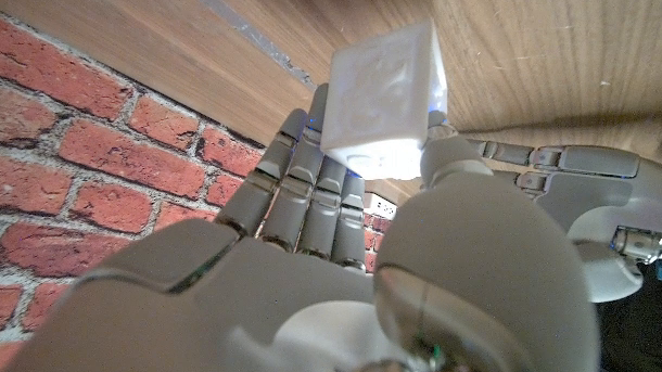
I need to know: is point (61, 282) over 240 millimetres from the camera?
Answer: Yes
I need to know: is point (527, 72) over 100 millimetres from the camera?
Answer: Yes
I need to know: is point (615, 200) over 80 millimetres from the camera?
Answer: Yes
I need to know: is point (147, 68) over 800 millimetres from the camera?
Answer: No
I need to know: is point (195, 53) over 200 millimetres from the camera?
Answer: Yes
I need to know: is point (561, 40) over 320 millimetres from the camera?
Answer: No
